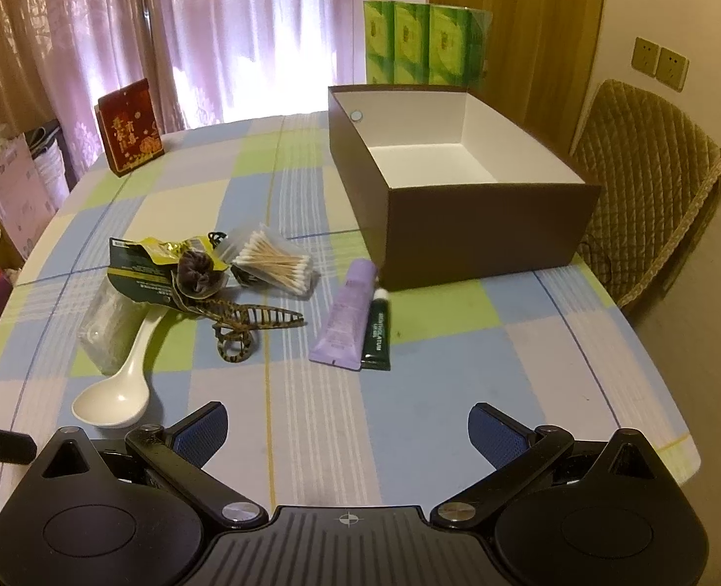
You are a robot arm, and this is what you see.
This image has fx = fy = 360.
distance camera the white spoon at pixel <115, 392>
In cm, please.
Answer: Approximately 24.7 cm
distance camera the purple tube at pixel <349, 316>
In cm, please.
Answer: Approximately 30.0 cm
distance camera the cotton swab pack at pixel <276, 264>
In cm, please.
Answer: Approximately 32.3 cm
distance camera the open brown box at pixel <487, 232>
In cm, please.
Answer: Approximately 31.2 cm
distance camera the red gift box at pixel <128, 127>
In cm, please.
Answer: Approximately 48.1 cm
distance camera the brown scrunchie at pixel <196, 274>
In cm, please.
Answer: Approximately 30.5 cm
